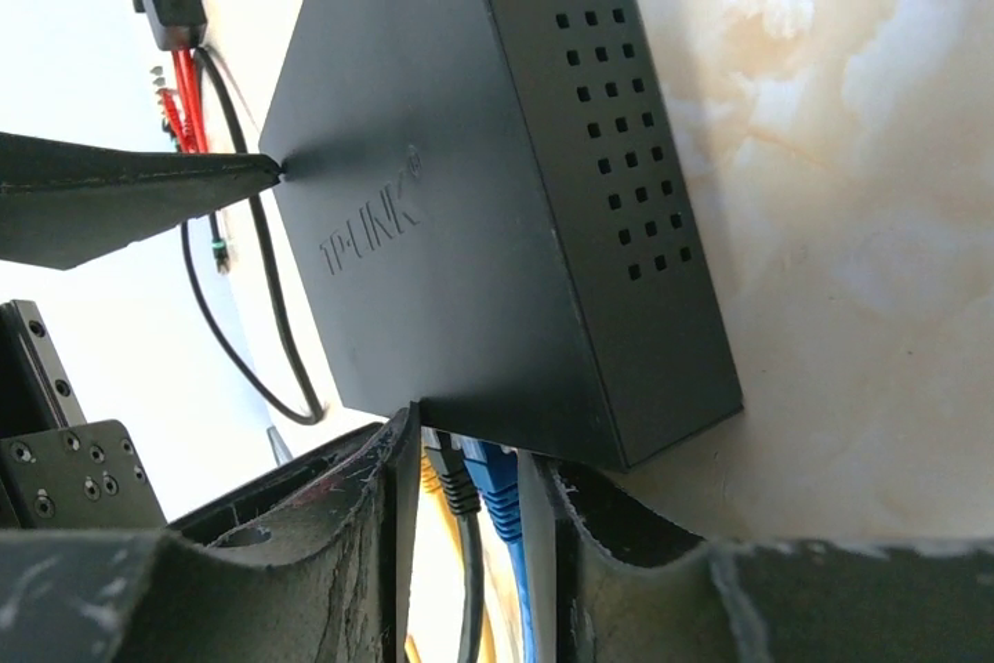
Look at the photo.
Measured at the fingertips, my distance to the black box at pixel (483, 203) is 71 mm.
